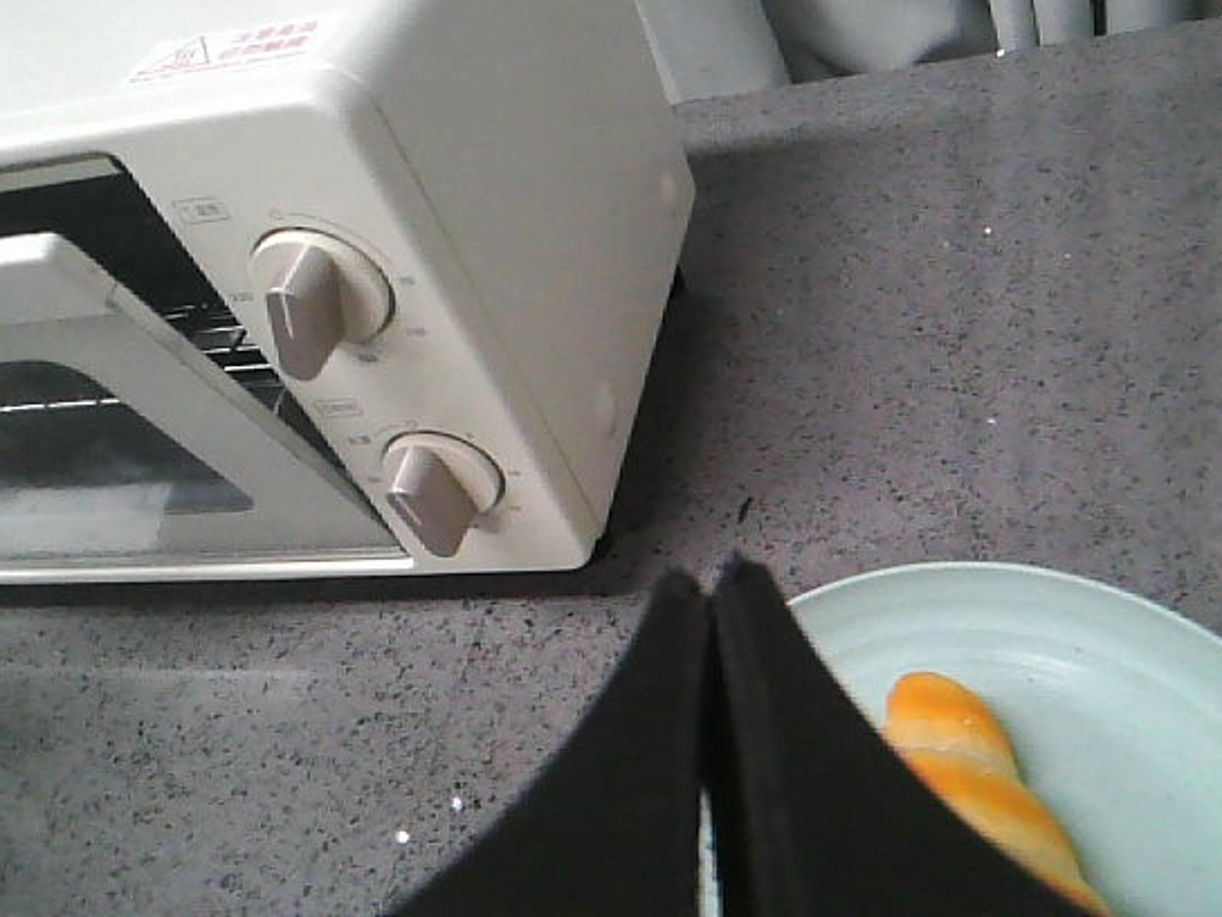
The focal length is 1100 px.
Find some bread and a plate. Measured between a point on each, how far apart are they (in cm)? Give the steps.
Bread: pixel (944, 731), depth ≈ 28.1 cm
Plate: pixel (1202, 792), depth ≈ 27.7 cm
Difference across the image ≈ 6.5 cm
Depth difference = 28.1 − 27.7 = 0.4 cm
Distance = √(difference across the image² + depth difference²) = √(6.5² + 0.4²) = 6.5 cm
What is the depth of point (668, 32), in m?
0.595
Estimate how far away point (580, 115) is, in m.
0.366
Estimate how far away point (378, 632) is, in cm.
39.3
